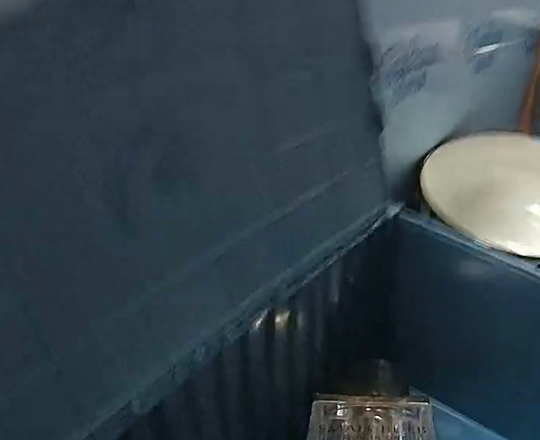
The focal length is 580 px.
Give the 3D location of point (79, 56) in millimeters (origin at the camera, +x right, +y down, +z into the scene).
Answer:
(-46, -40, 128)

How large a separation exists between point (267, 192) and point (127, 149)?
54 mm

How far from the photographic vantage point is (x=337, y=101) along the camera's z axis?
7.90 inches

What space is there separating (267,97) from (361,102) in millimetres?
50

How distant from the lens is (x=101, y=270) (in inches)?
5.45

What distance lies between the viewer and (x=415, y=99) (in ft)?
0.888

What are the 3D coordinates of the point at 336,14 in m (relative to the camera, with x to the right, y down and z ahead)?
(0.021, -0.073, 0.194)

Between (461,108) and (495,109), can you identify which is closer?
(461,108)

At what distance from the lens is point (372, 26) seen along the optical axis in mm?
222

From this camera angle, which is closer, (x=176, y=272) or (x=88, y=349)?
(x=88, y=349)

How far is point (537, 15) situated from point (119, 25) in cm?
32.7

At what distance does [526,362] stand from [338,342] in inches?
3.12

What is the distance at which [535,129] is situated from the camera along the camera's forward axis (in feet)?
1.343

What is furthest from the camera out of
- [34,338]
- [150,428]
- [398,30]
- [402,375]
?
[402,375]

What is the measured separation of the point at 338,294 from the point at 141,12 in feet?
0.422

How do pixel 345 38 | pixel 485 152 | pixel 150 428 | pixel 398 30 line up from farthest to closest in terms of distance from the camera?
pixel 485 152 > pixel 398 30 > pixel 345 38 > pixel 150 428

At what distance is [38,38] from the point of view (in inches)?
4.70

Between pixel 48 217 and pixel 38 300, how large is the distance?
0.019m

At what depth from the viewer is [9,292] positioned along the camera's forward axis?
0.120m

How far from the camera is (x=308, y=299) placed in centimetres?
20.3

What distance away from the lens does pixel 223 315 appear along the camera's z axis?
17.1 centimetres

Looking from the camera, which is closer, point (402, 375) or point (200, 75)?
point (200, 75)

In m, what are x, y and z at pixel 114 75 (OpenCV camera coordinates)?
(-0.039, -0.036, 0.135)
